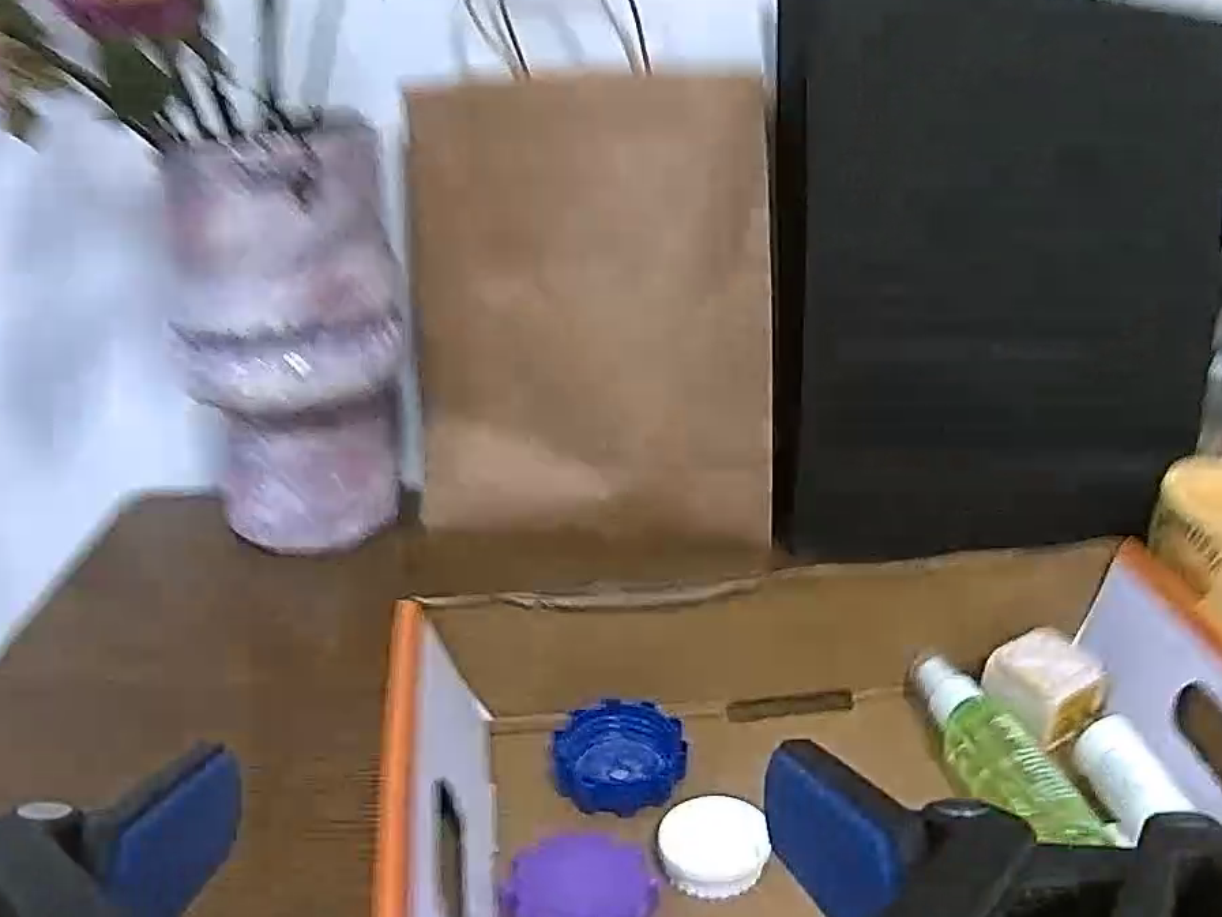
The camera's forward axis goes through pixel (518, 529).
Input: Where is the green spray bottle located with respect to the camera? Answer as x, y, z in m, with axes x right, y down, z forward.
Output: (0.194, 0.097, 0.350)
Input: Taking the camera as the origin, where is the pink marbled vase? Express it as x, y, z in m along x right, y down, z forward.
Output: (-0.112, -0.091, 0.523)
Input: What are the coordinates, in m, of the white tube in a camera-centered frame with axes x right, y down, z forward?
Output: (0.247, 0.102, 0.344)
